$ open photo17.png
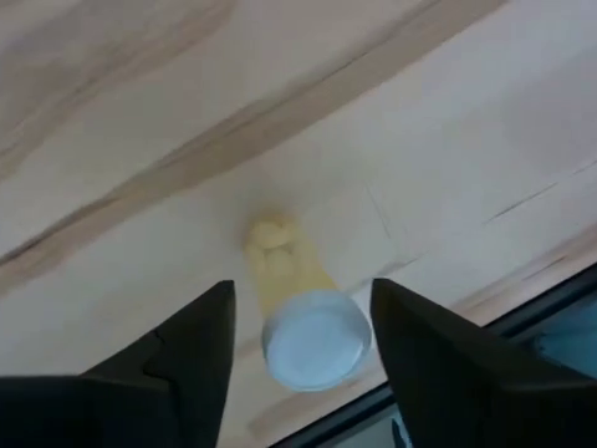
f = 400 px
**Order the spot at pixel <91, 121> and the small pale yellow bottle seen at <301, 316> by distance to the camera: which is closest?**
The small pale yellow bottle seen at <301, 316>.

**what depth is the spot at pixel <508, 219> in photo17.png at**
17.3 centimetres.

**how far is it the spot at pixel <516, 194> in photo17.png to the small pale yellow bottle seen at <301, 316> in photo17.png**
12.2 centimetres.

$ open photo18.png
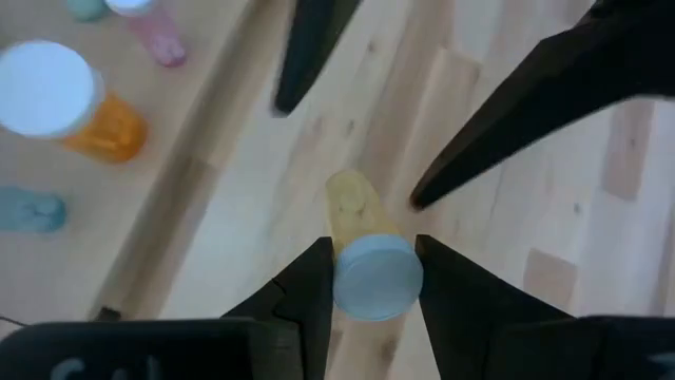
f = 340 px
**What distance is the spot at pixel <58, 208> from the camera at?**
20.2 centimetres.

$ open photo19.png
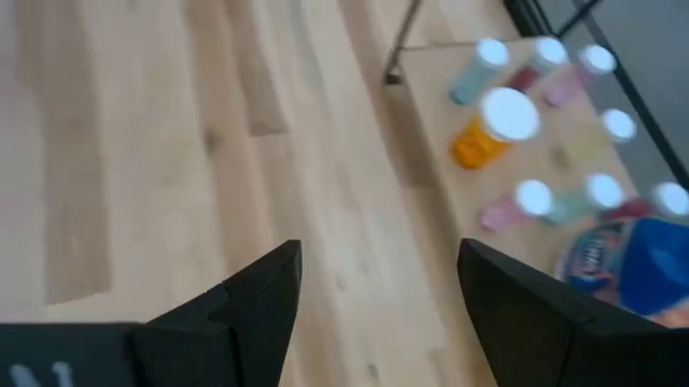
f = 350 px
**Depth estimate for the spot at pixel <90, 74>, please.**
33.7 centimetres.

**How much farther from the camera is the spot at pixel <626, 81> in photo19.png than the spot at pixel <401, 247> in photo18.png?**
159.5 centimetres.

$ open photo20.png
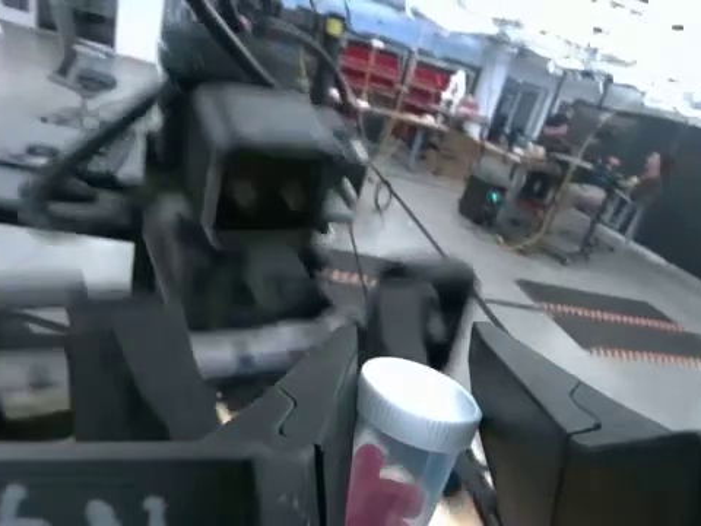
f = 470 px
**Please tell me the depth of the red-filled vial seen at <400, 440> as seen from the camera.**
8.8 centimetres.

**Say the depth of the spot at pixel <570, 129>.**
525.0 centimetres.

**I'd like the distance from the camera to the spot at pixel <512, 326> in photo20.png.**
334.4 centimetres.

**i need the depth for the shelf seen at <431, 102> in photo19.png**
33.6 centimetres.

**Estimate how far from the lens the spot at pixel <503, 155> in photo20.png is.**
546.0 centimetres.

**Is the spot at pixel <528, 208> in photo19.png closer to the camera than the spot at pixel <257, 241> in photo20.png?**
No.

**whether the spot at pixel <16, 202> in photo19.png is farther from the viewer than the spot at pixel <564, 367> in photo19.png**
Yes.

